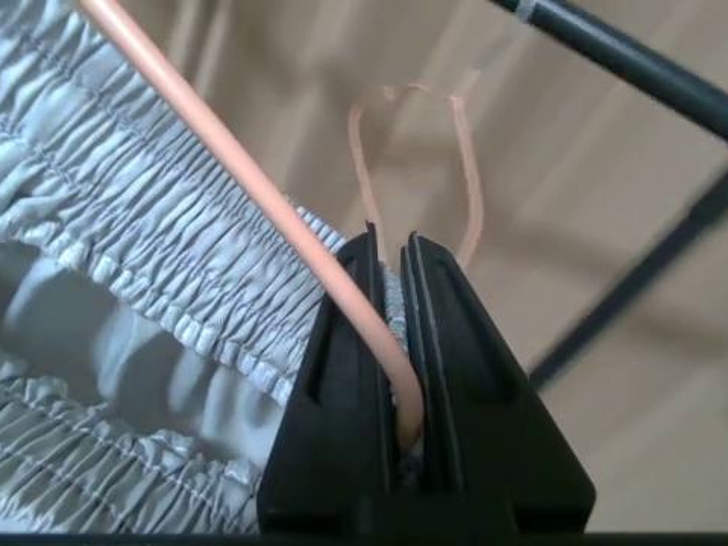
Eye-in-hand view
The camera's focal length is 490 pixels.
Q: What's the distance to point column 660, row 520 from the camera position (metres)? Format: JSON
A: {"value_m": 0.686}
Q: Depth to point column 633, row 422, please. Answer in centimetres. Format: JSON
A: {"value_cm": 64.9}
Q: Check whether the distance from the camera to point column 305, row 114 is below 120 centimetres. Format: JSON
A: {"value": true}
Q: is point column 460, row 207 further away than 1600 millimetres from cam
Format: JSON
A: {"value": false}
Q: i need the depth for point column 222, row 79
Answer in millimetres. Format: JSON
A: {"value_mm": 678}
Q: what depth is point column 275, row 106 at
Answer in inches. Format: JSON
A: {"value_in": 27.1}
